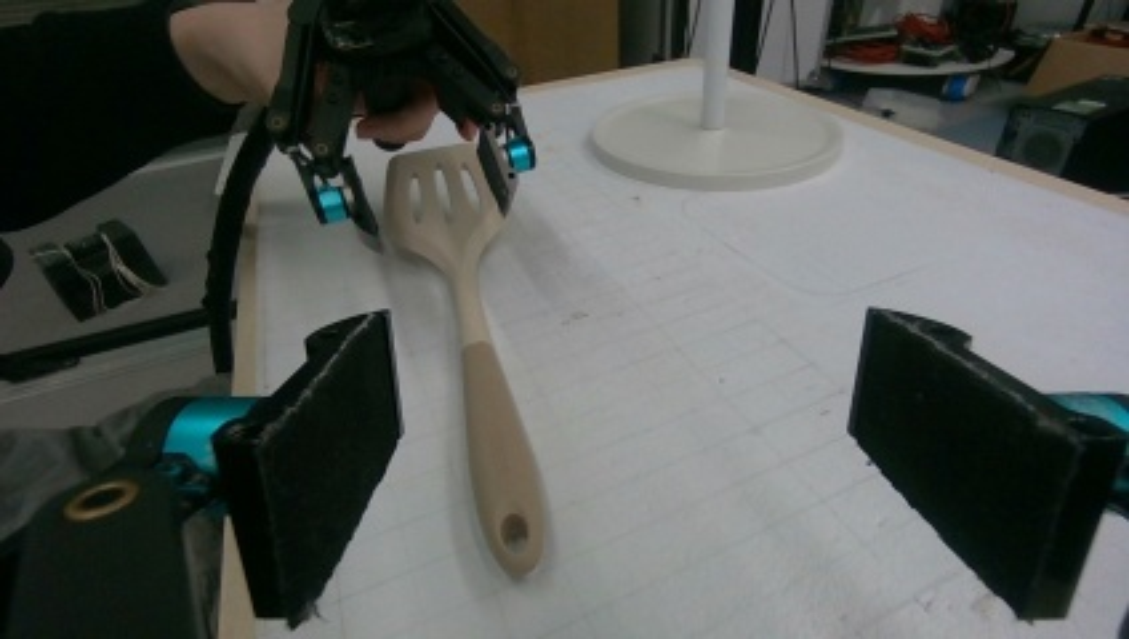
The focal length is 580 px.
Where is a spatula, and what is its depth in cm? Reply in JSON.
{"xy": [446, 219], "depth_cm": 36.5}
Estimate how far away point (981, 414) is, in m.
0.070
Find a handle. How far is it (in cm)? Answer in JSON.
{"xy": [504, 464], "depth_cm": 21.1}
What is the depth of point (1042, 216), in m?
0.361
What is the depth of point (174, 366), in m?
1.257
